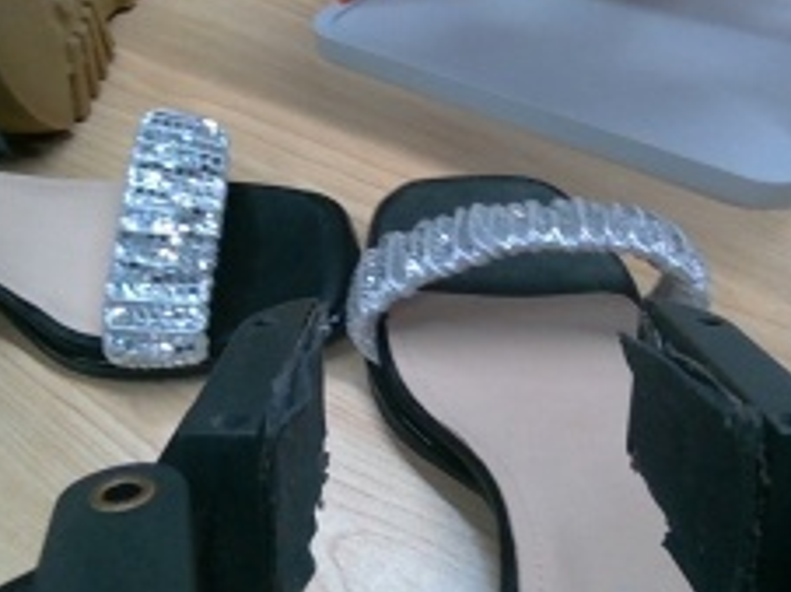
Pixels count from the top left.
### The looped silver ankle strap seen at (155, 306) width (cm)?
2.9

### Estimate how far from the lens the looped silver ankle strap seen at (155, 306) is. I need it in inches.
8.7

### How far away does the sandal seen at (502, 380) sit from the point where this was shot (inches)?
8.3

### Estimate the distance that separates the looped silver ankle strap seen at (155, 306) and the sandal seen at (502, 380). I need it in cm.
10.2

